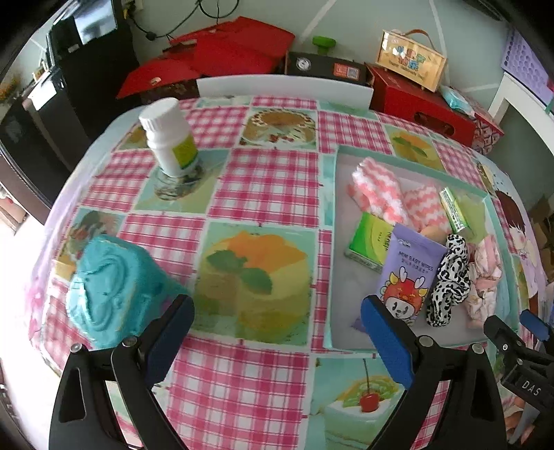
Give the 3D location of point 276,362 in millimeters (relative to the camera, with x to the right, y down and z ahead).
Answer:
(1, 107, 162)

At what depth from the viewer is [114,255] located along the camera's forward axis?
115 millimetres

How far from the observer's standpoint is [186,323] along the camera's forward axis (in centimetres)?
9.4

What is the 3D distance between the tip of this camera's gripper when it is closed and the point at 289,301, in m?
0.061

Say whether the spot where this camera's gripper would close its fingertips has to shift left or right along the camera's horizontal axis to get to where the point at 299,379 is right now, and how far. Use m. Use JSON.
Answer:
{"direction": "right", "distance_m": 0.020}

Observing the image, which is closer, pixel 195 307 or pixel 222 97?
pixel 195 307

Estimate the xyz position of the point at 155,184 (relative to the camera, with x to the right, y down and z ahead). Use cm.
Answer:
(-16.9, -7.5, 25.8)

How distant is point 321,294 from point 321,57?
45.1cm

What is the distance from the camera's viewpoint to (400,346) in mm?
64

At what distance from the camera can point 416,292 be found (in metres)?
0.153

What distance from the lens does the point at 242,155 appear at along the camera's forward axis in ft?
0.911

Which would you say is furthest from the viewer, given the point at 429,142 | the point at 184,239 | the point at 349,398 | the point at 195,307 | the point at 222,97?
the point at 222,97

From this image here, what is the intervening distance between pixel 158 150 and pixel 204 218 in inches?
4.05

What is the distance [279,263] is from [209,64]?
47.4 centimetres

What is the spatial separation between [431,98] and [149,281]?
0.688 metres

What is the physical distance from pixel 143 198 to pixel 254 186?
0.508 feet

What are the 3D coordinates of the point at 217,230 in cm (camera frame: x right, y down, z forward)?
(-6.2, -0.8, 22.0)

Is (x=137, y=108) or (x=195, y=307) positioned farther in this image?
(x=137, y=108)

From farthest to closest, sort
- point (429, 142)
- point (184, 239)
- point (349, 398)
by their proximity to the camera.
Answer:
1. point (429, 142)
2. point (184, 239)
3. point (349, 398)

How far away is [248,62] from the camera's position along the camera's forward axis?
34.1 centimetres

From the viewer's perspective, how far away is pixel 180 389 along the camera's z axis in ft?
0.473

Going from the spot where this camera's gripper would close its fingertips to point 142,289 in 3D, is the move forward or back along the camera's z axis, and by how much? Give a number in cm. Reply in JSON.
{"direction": "back", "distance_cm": 2.0}

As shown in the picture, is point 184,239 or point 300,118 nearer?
point 184,239

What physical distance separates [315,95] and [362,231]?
0.360 metres

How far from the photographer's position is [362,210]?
0.225 meters

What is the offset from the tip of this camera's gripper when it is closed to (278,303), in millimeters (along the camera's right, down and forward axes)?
(3, 24, 55)

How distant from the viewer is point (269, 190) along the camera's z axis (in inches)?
9.66
